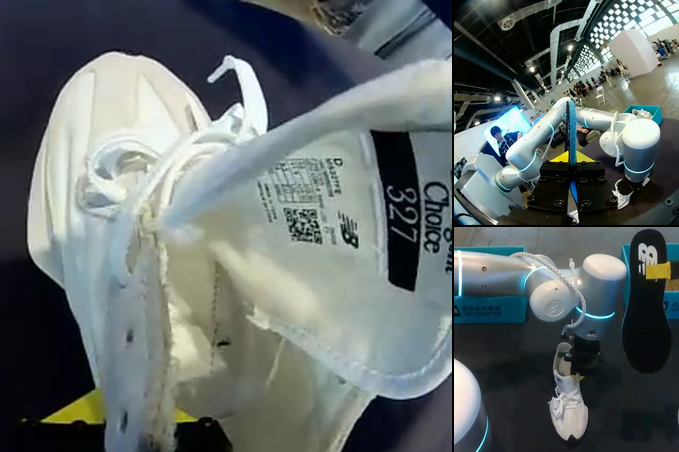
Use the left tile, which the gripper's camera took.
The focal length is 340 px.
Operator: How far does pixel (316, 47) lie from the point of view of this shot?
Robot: about 0.339 m
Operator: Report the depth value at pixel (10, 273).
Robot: about 0.146 m
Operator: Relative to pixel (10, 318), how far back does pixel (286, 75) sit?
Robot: about 0.151 m
